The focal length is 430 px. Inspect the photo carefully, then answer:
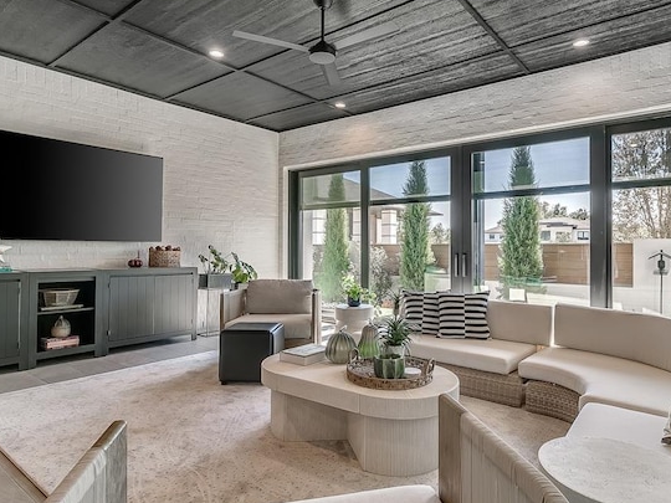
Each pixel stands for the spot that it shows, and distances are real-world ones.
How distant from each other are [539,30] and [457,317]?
2533 millimetres

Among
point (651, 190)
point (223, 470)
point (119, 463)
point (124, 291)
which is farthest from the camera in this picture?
point (124, 291)

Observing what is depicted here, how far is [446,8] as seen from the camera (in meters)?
3.22

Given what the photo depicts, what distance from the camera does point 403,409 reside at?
7.24 ft

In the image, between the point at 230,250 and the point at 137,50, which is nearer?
the point at 137,50

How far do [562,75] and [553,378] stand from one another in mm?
2986

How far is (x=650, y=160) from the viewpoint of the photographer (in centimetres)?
381

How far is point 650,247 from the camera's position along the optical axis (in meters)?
3.80

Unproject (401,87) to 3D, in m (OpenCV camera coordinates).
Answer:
(0.76, -1.88, 4.85)

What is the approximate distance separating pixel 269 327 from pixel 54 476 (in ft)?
6.05

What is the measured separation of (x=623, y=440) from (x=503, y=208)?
319 centimetres

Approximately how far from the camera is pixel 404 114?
212 inches

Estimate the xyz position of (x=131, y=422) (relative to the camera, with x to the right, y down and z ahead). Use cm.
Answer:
(-136, 114, 288)

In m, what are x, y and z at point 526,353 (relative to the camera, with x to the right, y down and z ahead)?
(1.56, 0.83, 3.44)

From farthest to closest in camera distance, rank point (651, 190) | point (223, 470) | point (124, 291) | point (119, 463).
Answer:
point (124, 291)
point (651, 190)
point (223, 470)
point (119, 463)

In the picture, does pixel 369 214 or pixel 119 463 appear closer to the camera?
pixel 119 463

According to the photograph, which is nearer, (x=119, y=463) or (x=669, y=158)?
(x=119, y=463)

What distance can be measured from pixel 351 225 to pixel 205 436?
401cm

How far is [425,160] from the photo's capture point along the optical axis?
17.6ft

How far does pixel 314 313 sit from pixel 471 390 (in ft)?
5.84

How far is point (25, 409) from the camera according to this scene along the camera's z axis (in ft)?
10.2

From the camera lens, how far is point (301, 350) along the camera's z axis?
2981 millimetres

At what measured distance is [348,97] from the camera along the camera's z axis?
522 centimetres
